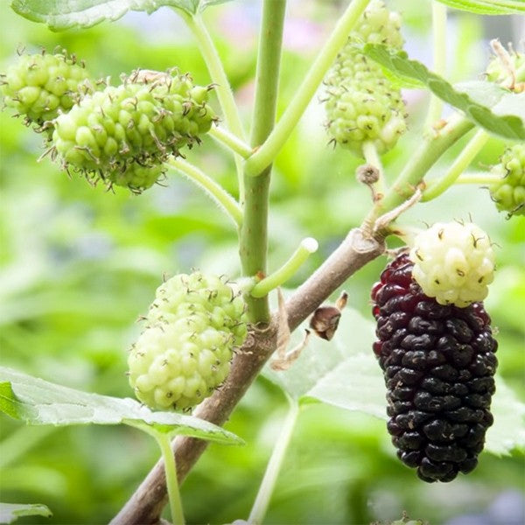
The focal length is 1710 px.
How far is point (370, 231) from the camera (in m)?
0.21
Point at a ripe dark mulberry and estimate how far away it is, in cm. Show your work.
Pixel: (433, 374)
Edges: (405, 254), (454, 476)
Size in pixels = √((454 - 405)² + (476 - 254)²) = 227 px
True size ≈ 2.8 cm
Distance from the camera = focal length · true size / size in pixels = 1710 · 2.8 / 227 = 21.1 cm
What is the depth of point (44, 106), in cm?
20.9
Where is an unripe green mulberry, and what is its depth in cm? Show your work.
Pixel: (131, 124)
Edges: (54, 149), (206, 98)
Size in pixels = √((206 - 54)² + (149 - 98)²) = 160 px
True size ≈ 1.8 cm
Distance from the camera = focal length · true size / size in pixels = 1710 · 1.8 / 160 = 19.2 cm
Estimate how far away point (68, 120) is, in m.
0.20
